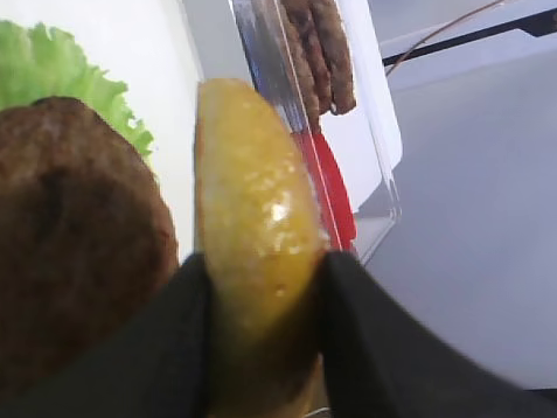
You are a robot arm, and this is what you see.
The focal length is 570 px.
which of pixel column 151, row 159 and pixel column 509, row 225 does the camera see from farther away

Pixel column 509, row 225

I need to know which is nearer the camera, pixel column 283, row 308 or pixel column 69, row 397.

Pixel column 69, row 397

closer one? pixel column 551, row 169 / pixel column 116, row 77

Pixel column 116, row 77

